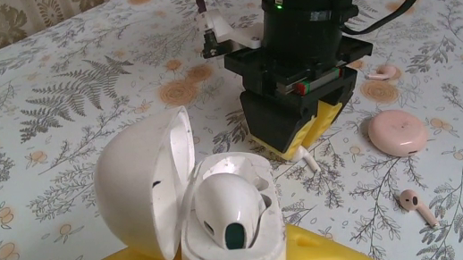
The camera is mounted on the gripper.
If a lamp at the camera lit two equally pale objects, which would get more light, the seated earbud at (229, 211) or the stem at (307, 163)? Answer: the seated earbud
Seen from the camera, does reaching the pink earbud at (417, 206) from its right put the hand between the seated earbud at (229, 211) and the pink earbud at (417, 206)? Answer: no
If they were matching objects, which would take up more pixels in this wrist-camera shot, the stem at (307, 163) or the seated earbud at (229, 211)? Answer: the seated earbud
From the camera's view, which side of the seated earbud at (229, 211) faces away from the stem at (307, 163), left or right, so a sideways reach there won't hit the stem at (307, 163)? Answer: left
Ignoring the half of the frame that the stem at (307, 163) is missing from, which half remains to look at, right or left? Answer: right
